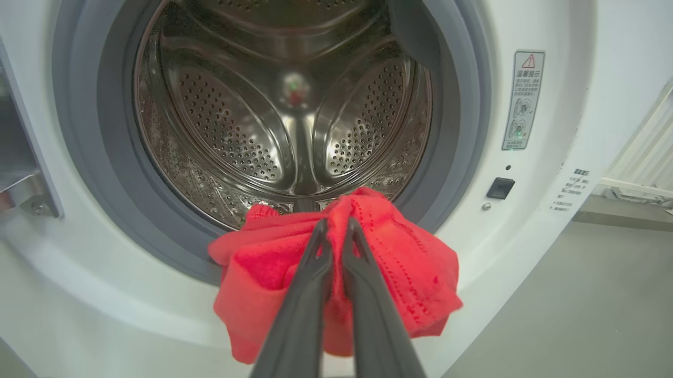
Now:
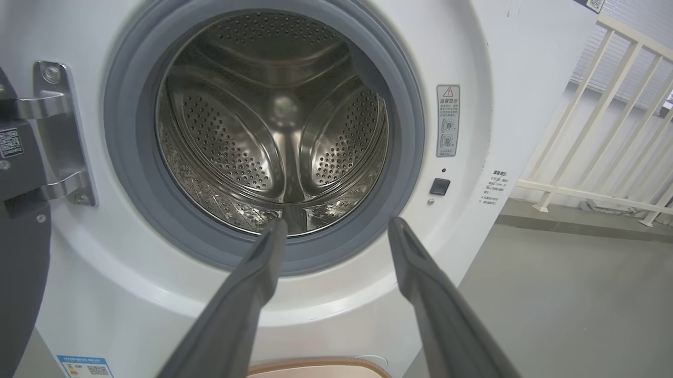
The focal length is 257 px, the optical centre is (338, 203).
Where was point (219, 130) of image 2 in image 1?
[221, 113]
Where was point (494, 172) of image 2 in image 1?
[575, 171]
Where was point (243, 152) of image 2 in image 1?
[249, 138]
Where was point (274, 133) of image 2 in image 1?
[284, 116]
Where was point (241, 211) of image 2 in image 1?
[247, 205]
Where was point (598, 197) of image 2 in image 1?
[627, 185]
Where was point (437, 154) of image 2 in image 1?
[503, 147]
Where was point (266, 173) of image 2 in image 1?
[275, 162]
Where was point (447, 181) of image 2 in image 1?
[510, 182]
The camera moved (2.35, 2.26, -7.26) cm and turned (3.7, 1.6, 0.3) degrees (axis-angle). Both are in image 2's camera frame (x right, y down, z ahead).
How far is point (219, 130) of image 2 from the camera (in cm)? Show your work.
Same point in image 1: (221, 113)
Lens distortion: small
With the camera's turn undone = (221, 113) rotated by (-3.7, -1.6, -0.3) degrees = (214, 131)
Disparity in x = 214 - 219 = -5 px, too small to triangulate
Depth ≈ 60.7 cm
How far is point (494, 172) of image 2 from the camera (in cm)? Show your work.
Same point in image 1: (575, 171)
Lens distortion: too large to triangulate
Depth ≈ 31.6 cm
